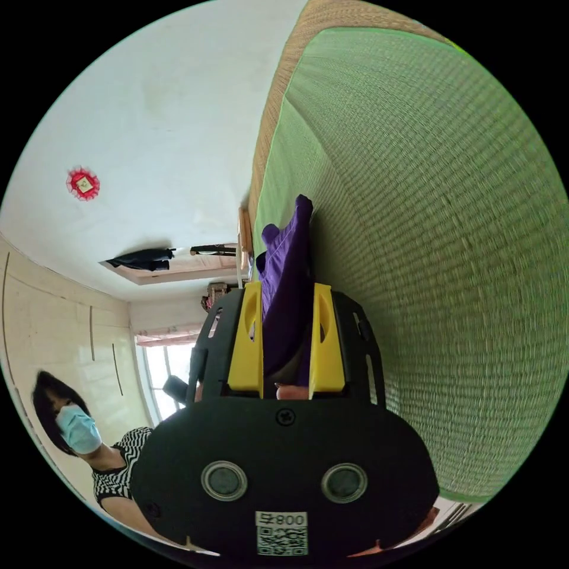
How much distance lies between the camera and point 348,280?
182 mm

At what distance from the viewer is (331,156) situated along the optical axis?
17.6cm

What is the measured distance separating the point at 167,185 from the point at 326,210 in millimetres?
1020

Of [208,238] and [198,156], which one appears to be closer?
[198,156]

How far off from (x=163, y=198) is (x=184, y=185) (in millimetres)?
181

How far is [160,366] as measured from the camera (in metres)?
2.85

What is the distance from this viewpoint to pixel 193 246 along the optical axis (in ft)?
4.79

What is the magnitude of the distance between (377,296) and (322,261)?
4.31 inches

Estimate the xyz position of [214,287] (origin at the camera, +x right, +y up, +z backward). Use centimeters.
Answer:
(-117.7, 4.2, -253.6)

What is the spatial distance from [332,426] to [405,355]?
0.11 metres

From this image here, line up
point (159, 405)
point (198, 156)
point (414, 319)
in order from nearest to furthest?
point (414, 319)
point (198, 156)
point (159, 405)

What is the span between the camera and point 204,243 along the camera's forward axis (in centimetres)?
143.8

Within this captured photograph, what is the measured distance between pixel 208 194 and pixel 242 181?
239mm

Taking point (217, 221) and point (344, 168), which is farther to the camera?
point (217, 221)

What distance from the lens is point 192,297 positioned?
3.03m

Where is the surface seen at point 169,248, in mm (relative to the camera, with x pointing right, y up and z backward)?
(-1136, 407, -1338)

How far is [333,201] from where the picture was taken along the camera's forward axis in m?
0.19

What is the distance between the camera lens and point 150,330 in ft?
8.77

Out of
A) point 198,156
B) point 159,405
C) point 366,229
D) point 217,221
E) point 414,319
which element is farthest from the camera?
point 159,405

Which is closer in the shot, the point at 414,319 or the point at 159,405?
the point at 414,319

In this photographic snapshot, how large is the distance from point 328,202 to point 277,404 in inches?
8.98

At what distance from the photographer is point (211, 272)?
7.626ft

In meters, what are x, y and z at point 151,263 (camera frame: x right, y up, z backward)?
(-1.322, 0.262, -1.291)
